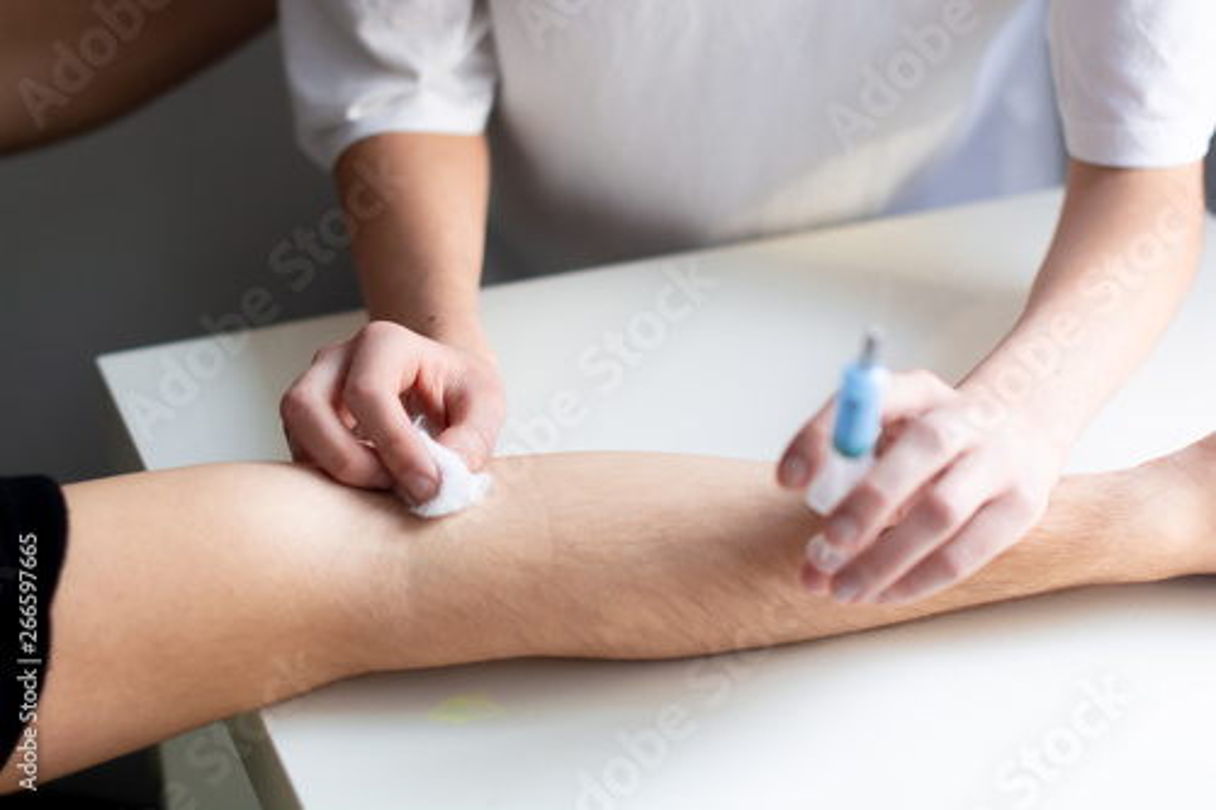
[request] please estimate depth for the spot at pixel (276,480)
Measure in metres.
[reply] Approximately 0.73 m.
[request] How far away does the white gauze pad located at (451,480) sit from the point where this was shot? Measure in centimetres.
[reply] I'd estimate 73 cm.
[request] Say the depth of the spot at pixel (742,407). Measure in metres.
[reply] Close to 0.82 m.
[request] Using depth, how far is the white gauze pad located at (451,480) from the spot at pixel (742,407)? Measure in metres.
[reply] About 0.14 m.
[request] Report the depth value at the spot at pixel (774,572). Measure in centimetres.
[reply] About 73 cm.
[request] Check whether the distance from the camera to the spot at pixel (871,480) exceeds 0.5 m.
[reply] yes
